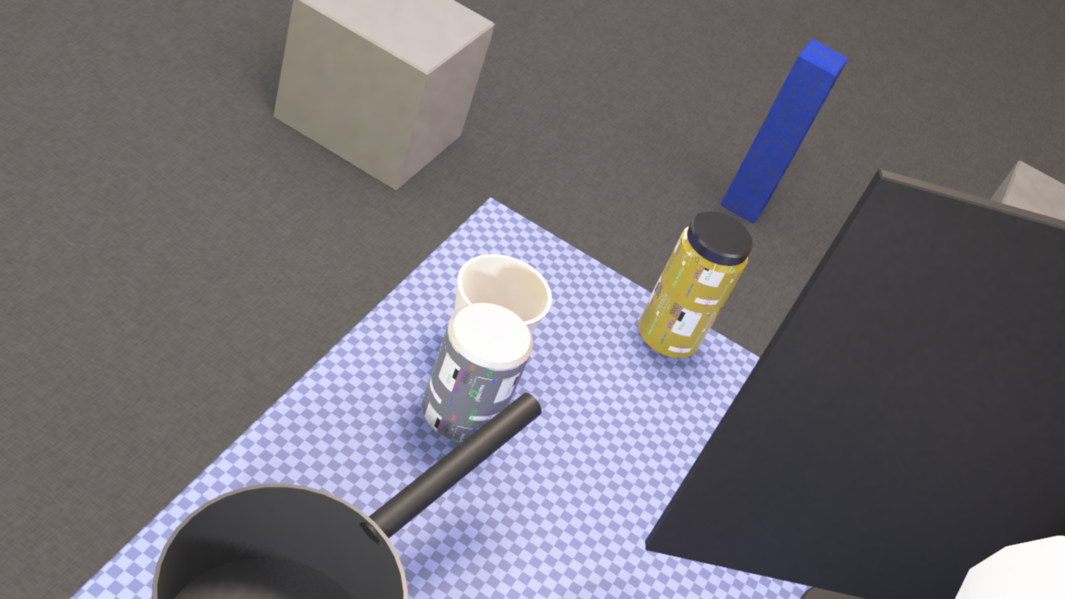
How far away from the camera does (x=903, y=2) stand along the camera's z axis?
3.647 m

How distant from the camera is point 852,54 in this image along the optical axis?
130.93 inches

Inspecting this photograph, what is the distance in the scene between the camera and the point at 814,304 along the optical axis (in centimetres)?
70.6

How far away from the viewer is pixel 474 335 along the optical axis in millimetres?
1008

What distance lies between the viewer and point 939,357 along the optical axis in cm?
73.0

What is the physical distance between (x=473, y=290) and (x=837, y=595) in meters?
0.425

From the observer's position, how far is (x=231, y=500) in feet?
2.821

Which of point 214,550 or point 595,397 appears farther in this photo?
point 595,397

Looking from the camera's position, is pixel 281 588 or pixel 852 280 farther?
pixel 281 588

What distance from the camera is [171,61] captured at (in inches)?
97.39

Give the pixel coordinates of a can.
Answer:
(475, 369)

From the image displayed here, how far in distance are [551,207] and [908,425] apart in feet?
5.750

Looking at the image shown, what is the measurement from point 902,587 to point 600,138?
1905 mm

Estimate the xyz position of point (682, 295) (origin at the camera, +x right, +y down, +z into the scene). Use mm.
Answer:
(144, -4, 1158)

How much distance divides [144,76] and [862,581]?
194.1 centimetres

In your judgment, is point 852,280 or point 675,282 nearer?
point 852,280

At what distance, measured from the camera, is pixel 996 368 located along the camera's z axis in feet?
2.409

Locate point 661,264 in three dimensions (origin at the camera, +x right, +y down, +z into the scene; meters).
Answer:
(0.264, -0.072, 2.469)
